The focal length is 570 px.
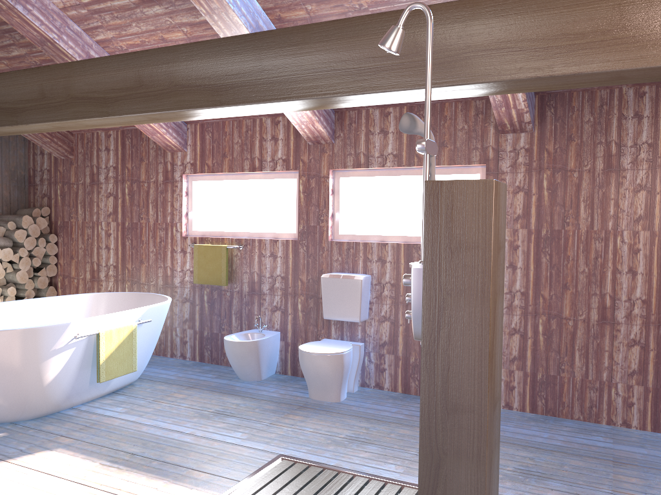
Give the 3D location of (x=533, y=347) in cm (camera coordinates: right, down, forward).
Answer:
(141, 69, 398)

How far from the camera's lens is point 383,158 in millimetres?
4444

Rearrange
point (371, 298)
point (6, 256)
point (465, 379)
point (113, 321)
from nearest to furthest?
point (465, 379) < point (113, 321) < point (371, 298) < point (6, 256)

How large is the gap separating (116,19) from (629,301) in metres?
4.00

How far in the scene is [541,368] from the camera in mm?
3960

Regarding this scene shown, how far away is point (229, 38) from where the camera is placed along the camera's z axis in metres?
3.31

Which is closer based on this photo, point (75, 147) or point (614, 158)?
point (614, 158)

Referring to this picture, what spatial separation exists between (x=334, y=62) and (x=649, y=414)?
295 centimetres

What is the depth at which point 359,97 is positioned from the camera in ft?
9.89

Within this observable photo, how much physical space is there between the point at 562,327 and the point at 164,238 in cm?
361

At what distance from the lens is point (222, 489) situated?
110 inches

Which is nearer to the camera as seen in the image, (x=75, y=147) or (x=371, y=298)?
(x=371, y=298)

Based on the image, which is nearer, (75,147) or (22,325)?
(22,325)

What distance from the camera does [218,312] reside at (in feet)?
17.1

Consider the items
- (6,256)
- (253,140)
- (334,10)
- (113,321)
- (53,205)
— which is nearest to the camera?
(334,10)

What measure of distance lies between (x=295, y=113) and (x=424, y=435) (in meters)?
2.82

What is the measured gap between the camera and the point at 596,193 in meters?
3.77

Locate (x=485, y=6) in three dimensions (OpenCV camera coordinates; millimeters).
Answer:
(721, -1124, 2669)

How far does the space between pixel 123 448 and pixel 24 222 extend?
3476 millimetres

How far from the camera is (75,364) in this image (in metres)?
3.81

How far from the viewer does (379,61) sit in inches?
114

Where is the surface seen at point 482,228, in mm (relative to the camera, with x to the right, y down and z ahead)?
(545, -68, 2053)

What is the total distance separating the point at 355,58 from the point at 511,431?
8.13ft
